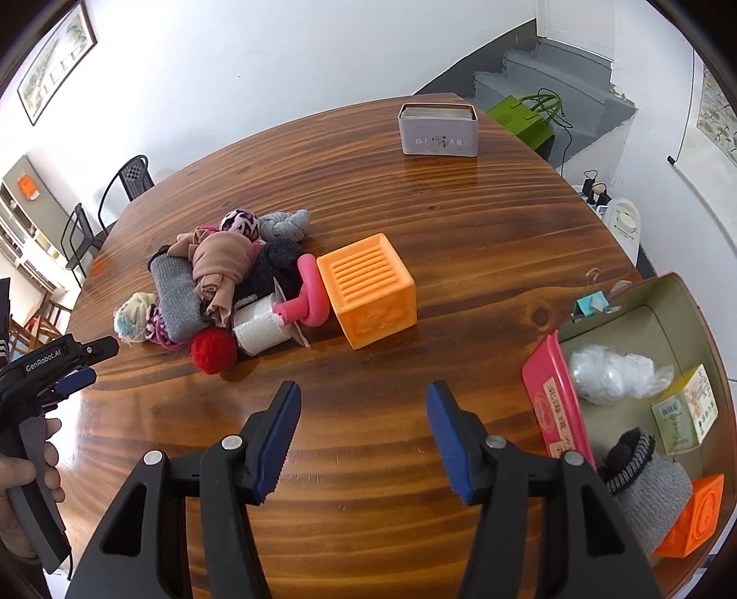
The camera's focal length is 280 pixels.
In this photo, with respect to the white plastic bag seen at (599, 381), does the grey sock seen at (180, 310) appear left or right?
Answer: left
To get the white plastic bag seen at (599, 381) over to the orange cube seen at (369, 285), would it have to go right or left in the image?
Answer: left
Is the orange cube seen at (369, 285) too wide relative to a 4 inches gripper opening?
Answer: no
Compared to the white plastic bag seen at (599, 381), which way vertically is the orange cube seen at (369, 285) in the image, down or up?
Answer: up
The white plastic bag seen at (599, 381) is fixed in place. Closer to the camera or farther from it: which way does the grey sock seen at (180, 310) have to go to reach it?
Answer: closer
